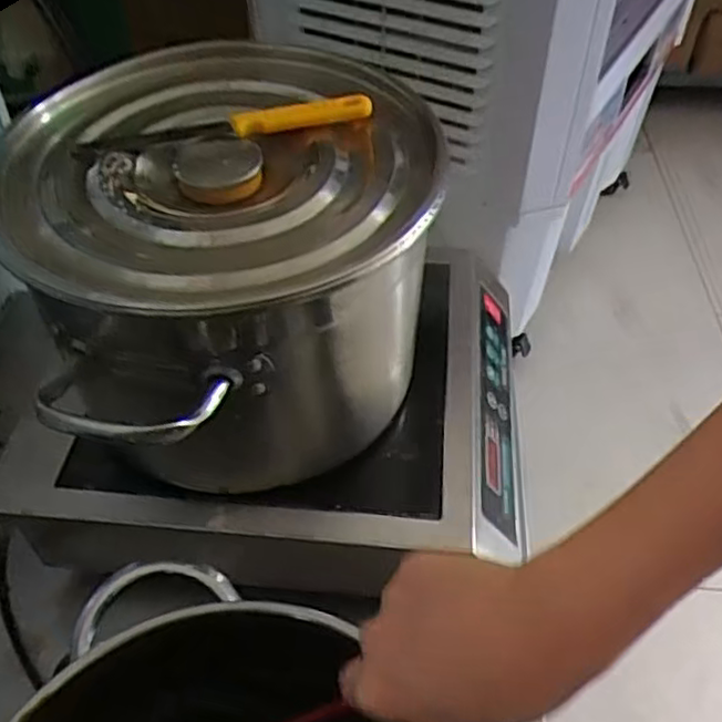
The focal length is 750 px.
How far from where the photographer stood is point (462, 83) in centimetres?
97.6

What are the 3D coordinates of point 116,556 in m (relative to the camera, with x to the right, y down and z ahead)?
(-0.196, 0.157, 0.600)

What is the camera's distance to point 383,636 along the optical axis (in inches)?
12.71

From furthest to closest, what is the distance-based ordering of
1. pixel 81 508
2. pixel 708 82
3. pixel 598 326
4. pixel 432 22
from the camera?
pixel 708 82, pixel 598 326, pixel 432 22, pixel 81 508

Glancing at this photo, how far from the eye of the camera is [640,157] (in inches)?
68.29

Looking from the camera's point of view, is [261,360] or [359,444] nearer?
[261,360]

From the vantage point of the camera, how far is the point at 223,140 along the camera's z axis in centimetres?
53.5

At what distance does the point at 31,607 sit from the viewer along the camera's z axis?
63.4 centimetres

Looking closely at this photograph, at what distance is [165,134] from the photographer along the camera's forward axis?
0.540 metres

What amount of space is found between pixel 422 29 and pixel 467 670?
0.853 m

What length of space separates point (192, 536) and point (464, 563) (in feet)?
0.955

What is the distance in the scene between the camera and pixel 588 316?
4.571 feet

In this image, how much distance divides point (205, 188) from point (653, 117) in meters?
1.523

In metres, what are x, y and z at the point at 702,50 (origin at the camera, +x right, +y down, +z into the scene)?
(0.835, -0.760, 1.826)

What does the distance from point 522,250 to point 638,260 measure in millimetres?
503

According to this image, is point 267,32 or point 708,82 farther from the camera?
point 708,82

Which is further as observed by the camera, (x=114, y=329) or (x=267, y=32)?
(x=267, y=32)

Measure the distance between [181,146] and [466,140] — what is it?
574 mm

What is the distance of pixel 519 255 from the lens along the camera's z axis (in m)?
1.161

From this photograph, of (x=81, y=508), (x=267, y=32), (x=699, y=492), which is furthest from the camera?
(x=267, y=32)

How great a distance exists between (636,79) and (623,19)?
0.668 feet

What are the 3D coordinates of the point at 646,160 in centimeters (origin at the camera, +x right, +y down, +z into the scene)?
(66.6, -47.0, 174.5)

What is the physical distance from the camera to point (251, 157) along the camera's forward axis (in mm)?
528
